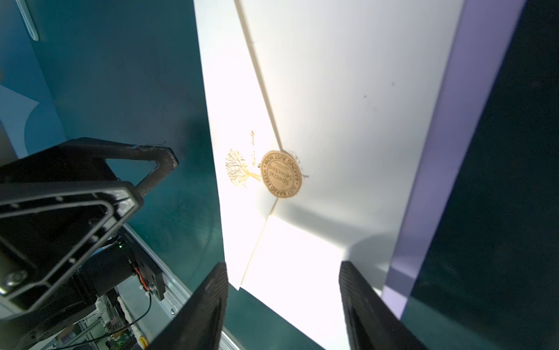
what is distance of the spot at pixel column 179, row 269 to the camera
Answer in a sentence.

The range from the camera to the spot at pixel column 179, row 269 is 26 centimetres.

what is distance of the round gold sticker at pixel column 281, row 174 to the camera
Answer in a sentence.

The range from the camera to the round gold sticker at pixel column 281, row 174 is 11 centimetres.

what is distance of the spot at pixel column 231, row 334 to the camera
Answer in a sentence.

The range from the camera to the spot at pixel column 231, row 334 is 22 centimetres.

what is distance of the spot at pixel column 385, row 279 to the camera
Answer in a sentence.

The range from the camera to the spot at pixel column 385, row 279 is 9 centimetres.

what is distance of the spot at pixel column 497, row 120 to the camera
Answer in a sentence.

The range from the camera to the spot at pixel column 497, row 120 is 6 centimetres.

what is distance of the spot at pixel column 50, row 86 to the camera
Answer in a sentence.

The range from the camera to the spot at pixel column 50, row 86 is 39 centimetres.

